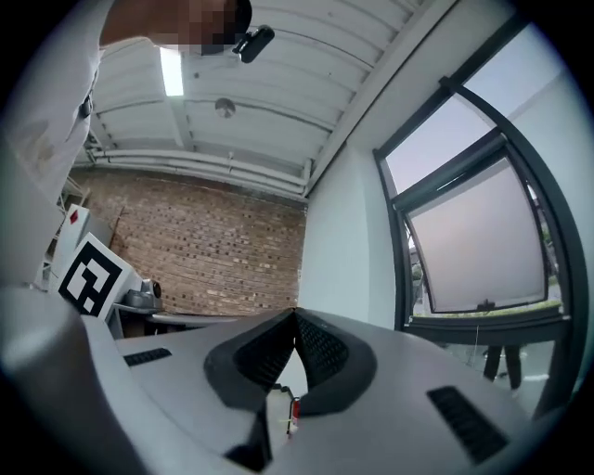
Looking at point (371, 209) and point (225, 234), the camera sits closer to point (371, 209).
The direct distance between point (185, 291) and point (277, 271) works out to 1.11 m.
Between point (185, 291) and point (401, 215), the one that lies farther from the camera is point (185, 291).
